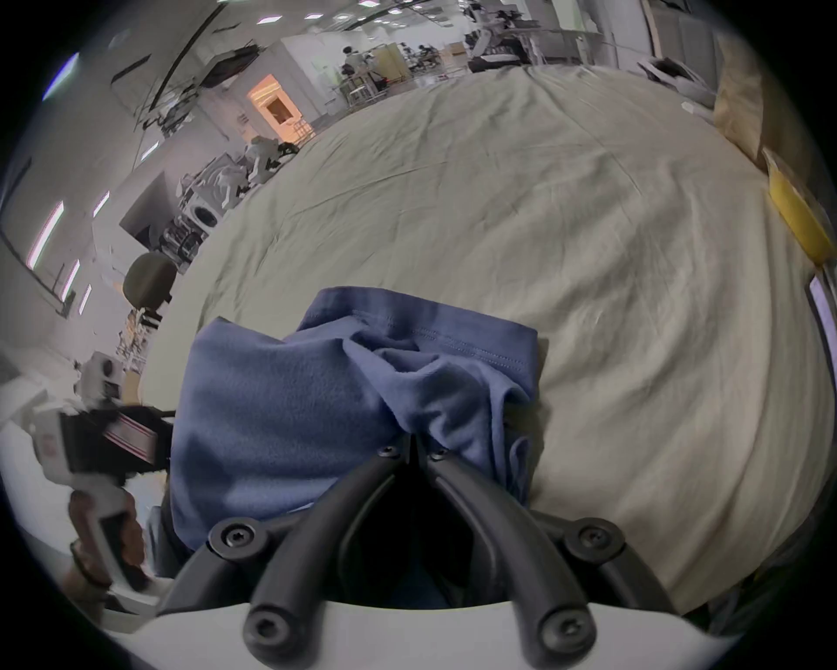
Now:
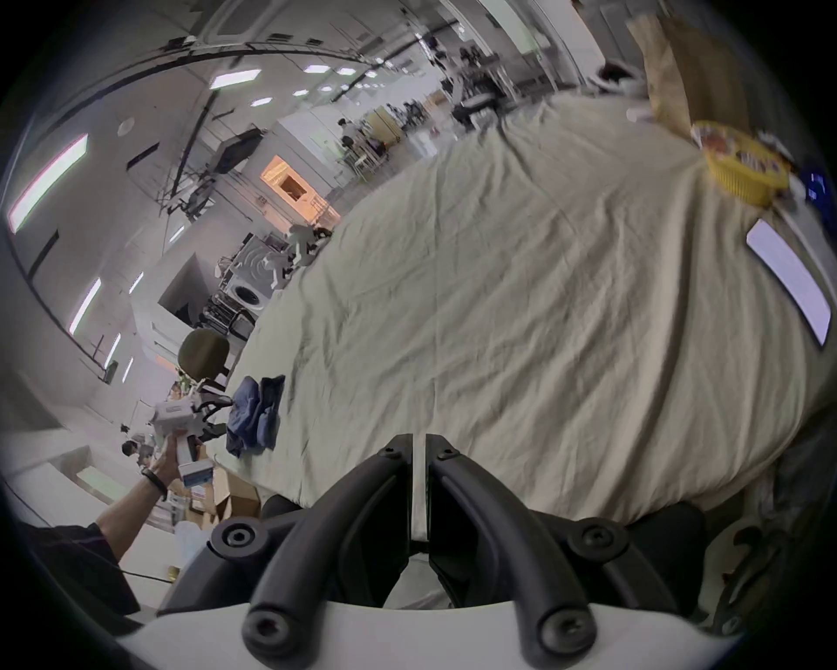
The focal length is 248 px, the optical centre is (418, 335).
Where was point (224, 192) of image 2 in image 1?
[206, 108]
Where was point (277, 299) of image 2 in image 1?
[225, 220]
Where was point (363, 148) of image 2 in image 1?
[363, 79]
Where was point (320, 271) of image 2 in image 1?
[270, 189]
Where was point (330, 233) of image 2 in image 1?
[297, 150]
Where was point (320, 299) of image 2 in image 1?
[259, 218]
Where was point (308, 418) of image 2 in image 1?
hidden
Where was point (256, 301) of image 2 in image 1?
[214, 223]
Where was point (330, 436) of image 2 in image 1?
hidden
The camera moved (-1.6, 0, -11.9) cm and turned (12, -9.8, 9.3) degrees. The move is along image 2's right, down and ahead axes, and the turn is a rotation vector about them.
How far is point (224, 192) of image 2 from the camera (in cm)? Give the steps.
Same point in image 1: (206, 108)
Lens distortion: too large to triangulate
Depth ~ 501.1 cm
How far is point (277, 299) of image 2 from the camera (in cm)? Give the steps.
Same point in image 1: (225, 220)
Lens distortion: too large to triangulate
Depth ~ 96.6 cm
